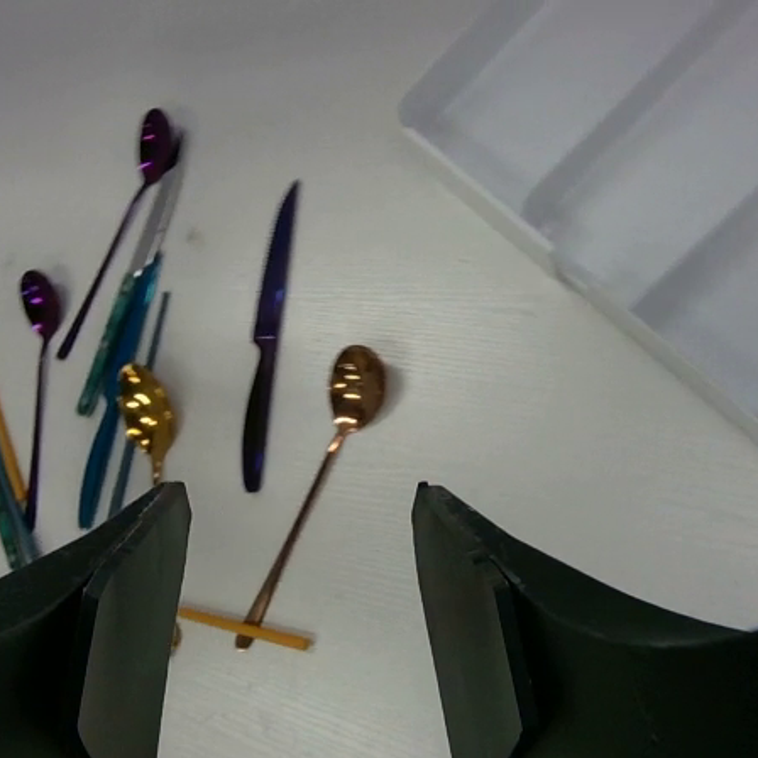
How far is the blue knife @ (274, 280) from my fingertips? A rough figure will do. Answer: 32 centimetres
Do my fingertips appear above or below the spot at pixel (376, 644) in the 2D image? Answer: above
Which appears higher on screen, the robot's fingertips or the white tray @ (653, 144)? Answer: the white tray @ (653, 144)
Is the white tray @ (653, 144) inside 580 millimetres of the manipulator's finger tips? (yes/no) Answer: yes
